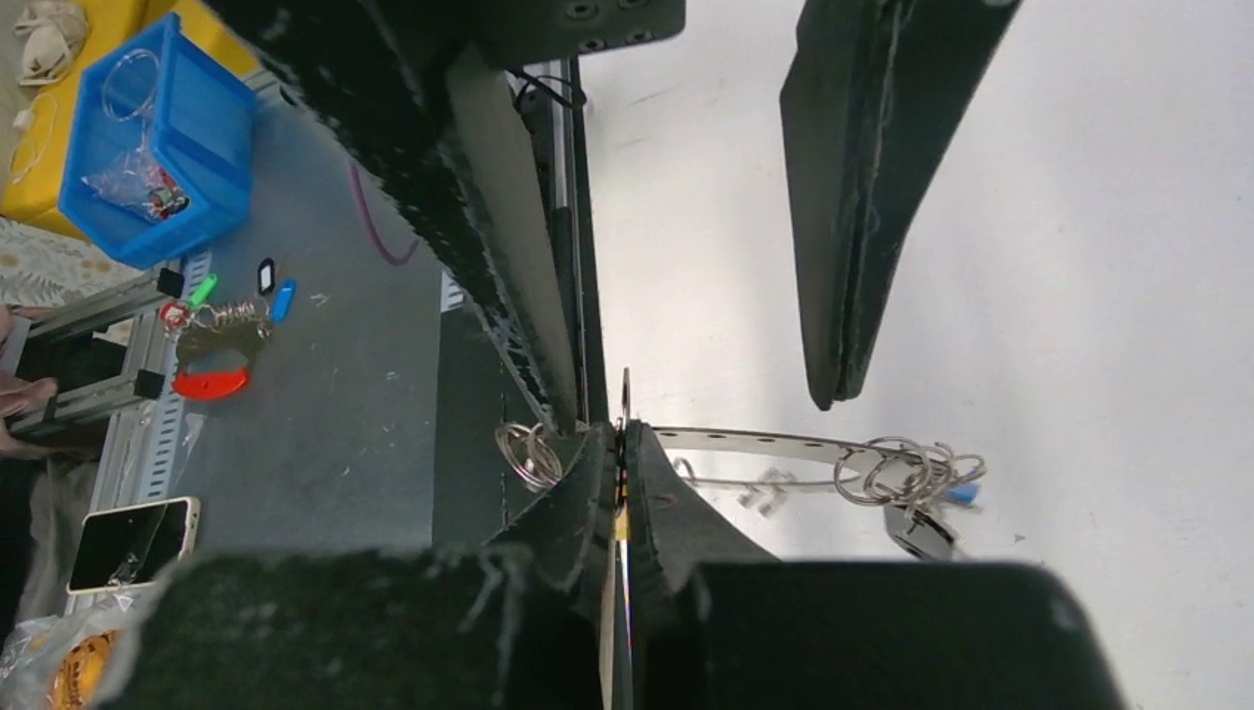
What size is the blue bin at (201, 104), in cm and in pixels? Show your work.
Real size ≈ 24.6 cm
Opposite edges: (80, 228), (234, 76)
Size in the image = √((234 - 80)² + (228 - 76)²) = 216 px
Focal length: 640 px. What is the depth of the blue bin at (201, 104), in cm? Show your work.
Depth = focal length · real size / size in the image = 640 · 24.6 / 216 = 72.9 cm
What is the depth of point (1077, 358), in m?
0.356
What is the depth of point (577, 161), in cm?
55.3
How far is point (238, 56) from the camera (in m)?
1.828
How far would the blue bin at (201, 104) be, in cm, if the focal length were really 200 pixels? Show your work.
Depth = focal length · real size / size in the image = 200 · 24.6 / 216 = 22.8 cm
